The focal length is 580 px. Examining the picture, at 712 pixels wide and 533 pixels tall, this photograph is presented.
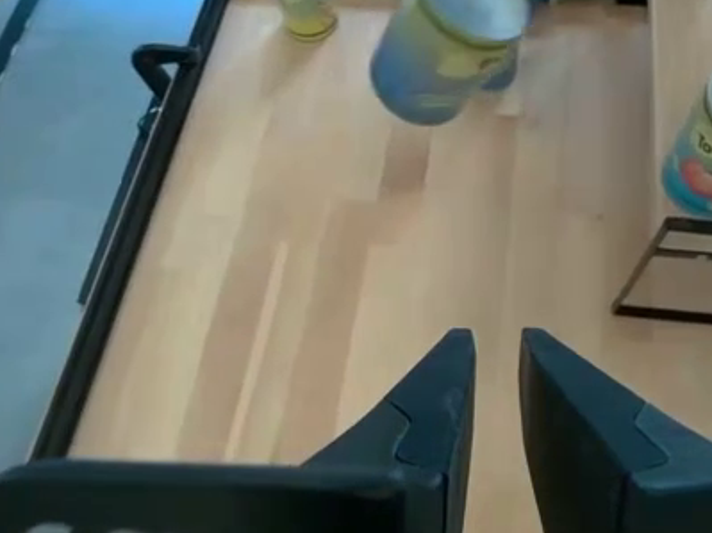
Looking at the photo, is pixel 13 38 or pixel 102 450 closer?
pixel 102 450

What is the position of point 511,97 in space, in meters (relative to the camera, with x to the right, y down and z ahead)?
(0.178, -0.194, 0.639)

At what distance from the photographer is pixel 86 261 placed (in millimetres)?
1635

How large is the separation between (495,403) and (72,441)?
390 mm

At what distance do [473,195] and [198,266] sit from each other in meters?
0.294

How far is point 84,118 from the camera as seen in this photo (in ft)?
6.073

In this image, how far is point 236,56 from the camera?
73.1 centimetres

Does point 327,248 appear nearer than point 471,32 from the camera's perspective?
No

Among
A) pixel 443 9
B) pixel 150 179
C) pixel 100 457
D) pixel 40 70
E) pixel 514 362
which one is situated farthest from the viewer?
pixel 40 70

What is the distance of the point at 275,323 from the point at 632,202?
383mm

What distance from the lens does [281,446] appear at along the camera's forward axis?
0.536m

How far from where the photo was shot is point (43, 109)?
1894mm

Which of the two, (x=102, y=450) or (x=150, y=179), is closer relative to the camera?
(x=102, y=450)

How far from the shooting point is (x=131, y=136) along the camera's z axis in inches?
70.38

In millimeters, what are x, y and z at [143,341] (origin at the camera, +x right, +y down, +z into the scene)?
(-204, 73, 601)

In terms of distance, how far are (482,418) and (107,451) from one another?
342 mm

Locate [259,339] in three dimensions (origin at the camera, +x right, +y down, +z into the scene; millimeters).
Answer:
(-90, 71, 580)

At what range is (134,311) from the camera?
2.021ft

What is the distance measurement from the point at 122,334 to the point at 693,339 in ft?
1.810

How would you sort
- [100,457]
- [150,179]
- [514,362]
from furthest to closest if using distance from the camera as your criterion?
[150,179], [100,457], [514,362]

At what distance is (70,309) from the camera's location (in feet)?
5.200

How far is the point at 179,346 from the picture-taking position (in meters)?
0.593

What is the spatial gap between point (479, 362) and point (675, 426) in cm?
47.9
